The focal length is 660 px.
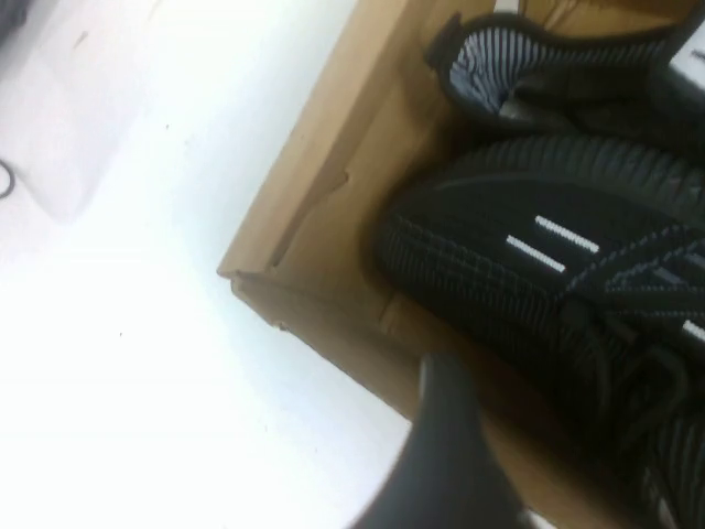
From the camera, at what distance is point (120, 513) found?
0.441 m

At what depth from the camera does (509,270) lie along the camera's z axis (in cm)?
25.3

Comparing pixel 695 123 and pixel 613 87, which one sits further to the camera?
pixel 613 87

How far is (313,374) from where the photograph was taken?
39.3 cm

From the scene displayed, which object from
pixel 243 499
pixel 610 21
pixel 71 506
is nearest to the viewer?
pixel 610 21

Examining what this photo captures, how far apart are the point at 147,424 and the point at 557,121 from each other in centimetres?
33.0

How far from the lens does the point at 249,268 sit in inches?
10.33

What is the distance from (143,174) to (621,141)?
38.9 cm

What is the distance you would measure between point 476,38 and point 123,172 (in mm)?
358

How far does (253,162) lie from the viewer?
0.467 m

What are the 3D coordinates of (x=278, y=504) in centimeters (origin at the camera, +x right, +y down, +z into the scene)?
(-3.7, 13.3, 38.1)

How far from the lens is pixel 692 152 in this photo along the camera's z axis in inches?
8.79

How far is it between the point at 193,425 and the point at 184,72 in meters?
0.282

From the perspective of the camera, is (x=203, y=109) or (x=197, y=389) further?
(x=203, y=109)

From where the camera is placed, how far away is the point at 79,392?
19.43 inches

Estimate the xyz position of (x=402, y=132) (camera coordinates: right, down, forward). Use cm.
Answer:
(2.6, -6.1, 29.1)

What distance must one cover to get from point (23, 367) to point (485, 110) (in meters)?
0.434

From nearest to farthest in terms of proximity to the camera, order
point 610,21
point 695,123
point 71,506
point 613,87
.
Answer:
point 695,123 < point 613,87 < point 610,21 < point 71,506

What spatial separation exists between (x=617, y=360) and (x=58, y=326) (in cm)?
43.6

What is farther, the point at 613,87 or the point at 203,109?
the point at 203,109

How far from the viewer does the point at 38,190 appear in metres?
0.592

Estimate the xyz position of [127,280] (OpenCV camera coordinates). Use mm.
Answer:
(-162, 6, 501)

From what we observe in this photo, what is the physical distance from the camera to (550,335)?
0.811 feet
